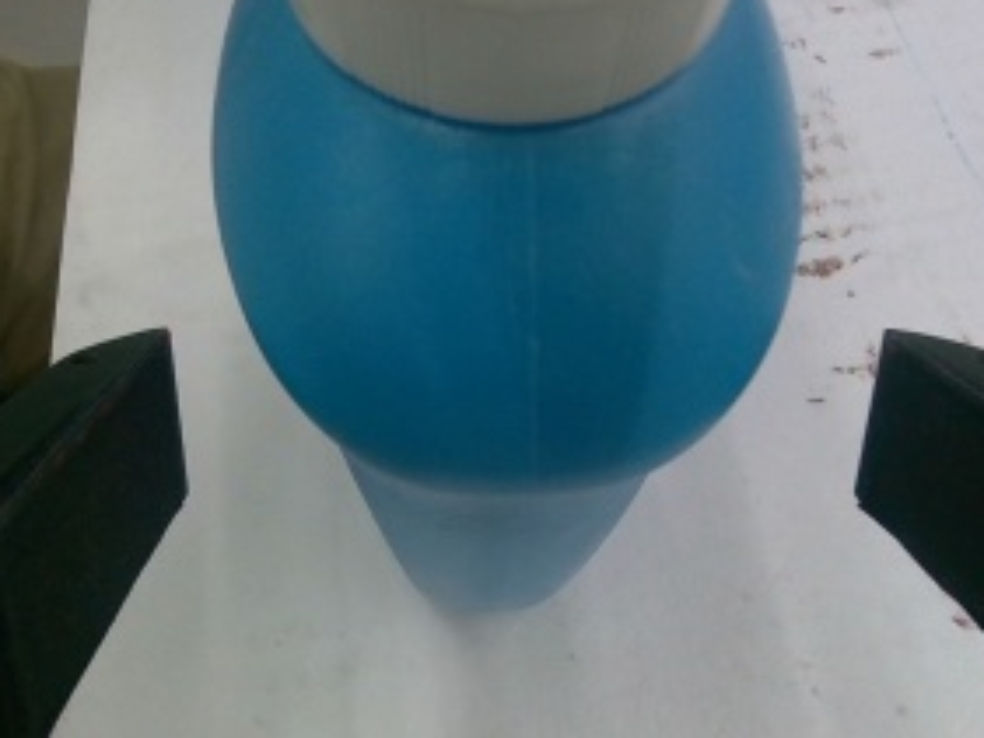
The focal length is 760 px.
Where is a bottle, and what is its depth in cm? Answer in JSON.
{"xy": [506, 138], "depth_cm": 5.0}
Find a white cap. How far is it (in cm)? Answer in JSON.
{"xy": [513, 12], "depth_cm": 4.0}
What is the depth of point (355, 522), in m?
0.212
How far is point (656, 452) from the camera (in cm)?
6.1
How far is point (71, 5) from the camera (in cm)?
116.9
